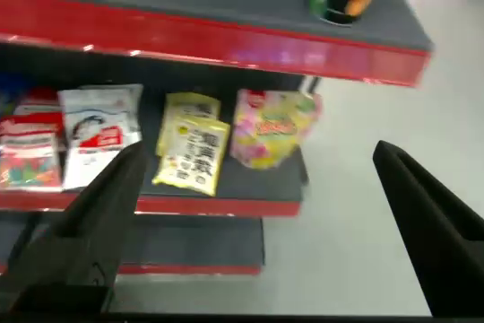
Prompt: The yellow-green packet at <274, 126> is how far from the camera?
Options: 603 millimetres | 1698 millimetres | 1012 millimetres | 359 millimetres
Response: 603 millimetres

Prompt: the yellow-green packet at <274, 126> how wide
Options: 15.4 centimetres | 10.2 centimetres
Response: 15.4 centimetres

